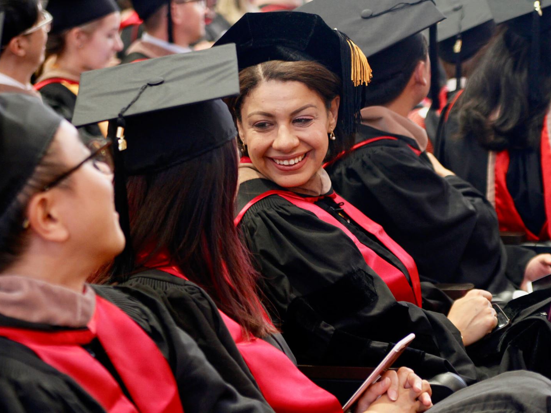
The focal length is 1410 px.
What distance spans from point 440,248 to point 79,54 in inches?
126

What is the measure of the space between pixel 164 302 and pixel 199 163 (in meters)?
0.41

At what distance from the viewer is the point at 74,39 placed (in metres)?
7.83

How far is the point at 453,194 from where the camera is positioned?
556 cm

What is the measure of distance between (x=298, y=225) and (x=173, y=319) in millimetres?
1405

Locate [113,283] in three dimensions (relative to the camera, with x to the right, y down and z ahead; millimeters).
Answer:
(-359, 170, 3139)

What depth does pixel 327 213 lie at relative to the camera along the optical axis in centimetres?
459

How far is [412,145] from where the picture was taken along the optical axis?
219 inches

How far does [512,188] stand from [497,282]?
32.6 inches

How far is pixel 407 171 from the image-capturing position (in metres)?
5.25

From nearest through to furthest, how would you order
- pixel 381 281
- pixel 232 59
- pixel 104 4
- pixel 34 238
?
pixel 34 238 < pixel 232 59 < pixel 381 281 < pixel 104 4

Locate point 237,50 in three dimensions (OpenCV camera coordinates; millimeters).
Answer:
(-118, -485, 4391)

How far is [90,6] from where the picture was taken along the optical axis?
7861mm

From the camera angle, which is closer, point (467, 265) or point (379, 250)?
point (379, 250)

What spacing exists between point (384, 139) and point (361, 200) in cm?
28

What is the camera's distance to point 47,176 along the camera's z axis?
87.7 inches

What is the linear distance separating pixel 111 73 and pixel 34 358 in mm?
1312

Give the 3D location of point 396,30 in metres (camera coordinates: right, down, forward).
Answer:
(0.45, -0.65, 5.23)

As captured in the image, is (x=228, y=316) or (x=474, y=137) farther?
(x=474, y=137)

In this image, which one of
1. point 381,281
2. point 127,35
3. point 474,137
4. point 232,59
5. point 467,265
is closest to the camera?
point 232,59

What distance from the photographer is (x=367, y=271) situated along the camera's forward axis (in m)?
4.27

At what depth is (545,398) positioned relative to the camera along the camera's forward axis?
3.09m
